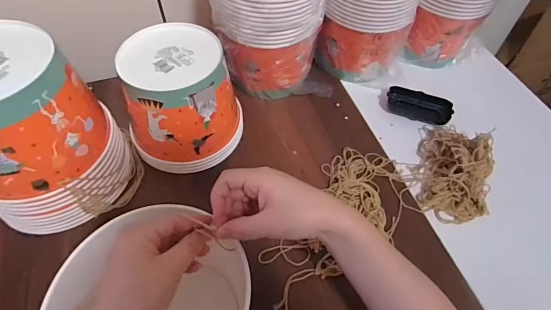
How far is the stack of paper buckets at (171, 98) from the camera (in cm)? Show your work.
Opposite edges: (163, 23), (197, 172)
True size ≈ 21.8 cm
Apparent size = √((197 - 163)² + (172 - 23)²) = 153 px
Focal length ≈ 360 px
Distance from the camera = focal length × true size / apparent size = 360 × 21.8 / 153 = 51.3 cm
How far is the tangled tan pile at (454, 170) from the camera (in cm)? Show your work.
Opposite edges: (454, 130), (455, 223)
True size ≈ 13.7 cm
Apparent size = √((455 - 454)² + (223 - 130)²) = 93 px
Distance from the camera = focal length × true size / apparent size = 360 × 13.7 / 93 = 53.0 cm
